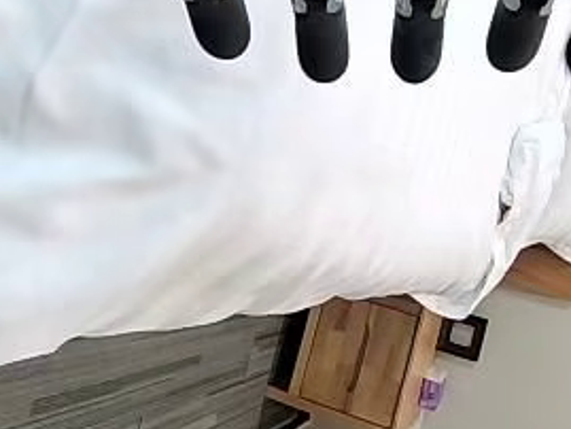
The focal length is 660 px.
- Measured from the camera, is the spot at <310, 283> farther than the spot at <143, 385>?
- No
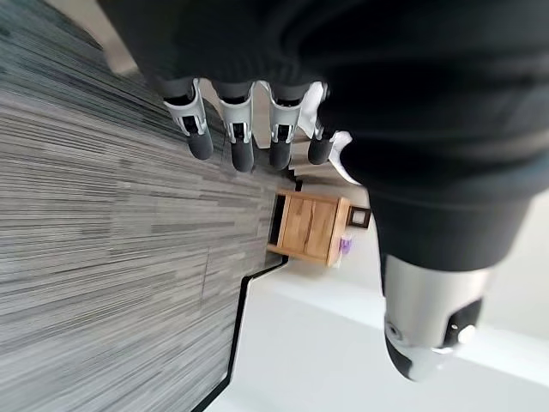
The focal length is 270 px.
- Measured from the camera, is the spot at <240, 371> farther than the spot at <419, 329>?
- Yes
